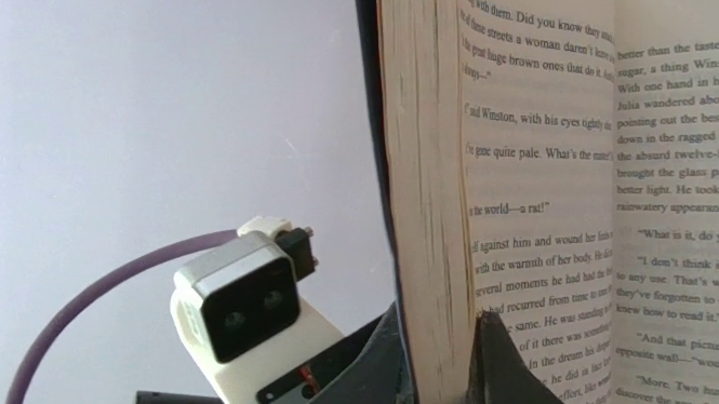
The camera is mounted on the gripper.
The camera sees the point at 262,75 at a depth of 31.8 inches.
The camera sees the point at 353,324 at a depth of 35.6 inches.
The camera sees the point at 450,327 at a depth of 3.7 inches.
The camera sees the point at 159,324 at a depth of 34.1 inches.
The camera sees the point at 231,357 at a depth of 11.7 inches.
The camera sees the point at 43,290 at a depth of 33.2 inches.
From the look of it, the point at 269,349 is 12.0 inches from the camera.
